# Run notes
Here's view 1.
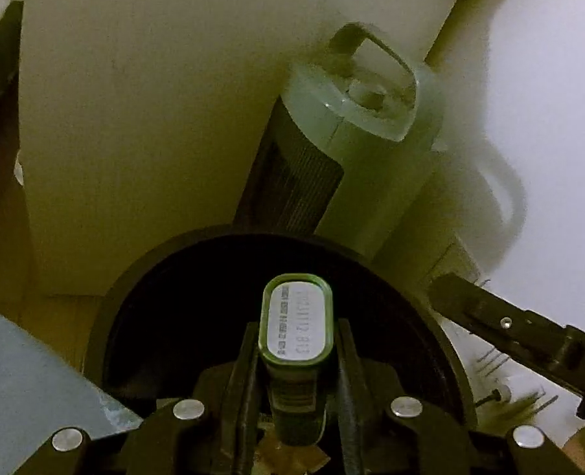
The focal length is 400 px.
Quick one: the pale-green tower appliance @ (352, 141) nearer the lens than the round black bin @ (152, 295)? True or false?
False.
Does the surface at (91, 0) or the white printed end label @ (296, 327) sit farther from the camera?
surface at (91, 0)
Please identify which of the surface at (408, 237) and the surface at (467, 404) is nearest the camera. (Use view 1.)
surface at (467, 404)
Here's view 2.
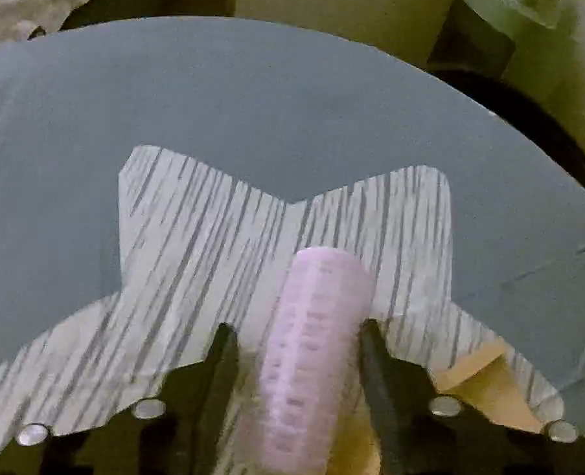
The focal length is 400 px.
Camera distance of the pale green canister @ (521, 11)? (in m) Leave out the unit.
0.403
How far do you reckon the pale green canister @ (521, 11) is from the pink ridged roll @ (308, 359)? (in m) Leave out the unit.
0.538
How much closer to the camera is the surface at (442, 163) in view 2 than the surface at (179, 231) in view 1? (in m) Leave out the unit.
0.458
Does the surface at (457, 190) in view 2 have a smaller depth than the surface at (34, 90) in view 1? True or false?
True.
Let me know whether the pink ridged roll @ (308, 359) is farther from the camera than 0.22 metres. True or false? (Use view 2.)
False.
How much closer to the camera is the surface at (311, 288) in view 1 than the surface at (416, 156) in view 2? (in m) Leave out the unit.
0.078
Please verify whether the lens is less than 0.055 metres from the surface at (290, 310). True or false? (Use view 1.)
False.
